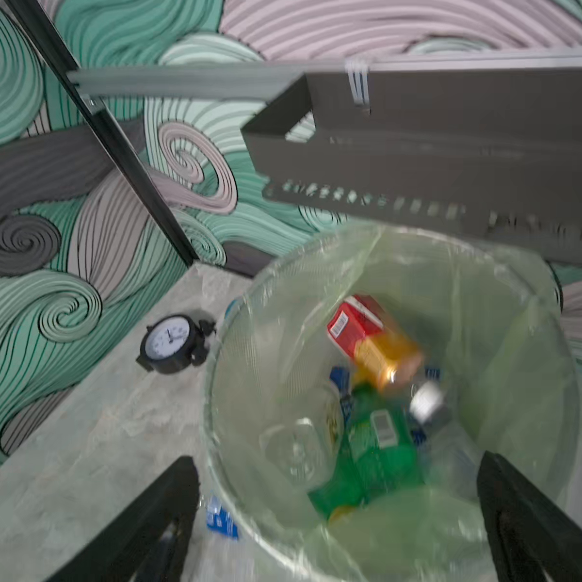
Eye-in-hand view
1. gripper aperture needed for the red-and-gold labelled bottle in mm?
Side to side, the width of the red-and-gold labelled bottle is about 58 millimeters.
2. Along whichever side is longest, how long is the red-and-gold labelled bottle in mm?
At its longest, the red-and-gold labelled bottle measures roughly 96 millimeters.
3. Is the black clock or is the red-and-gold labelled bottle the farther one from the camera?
Of the black clock and the red-and-gold labelled bottle, the more remote from the camera is the black clock.
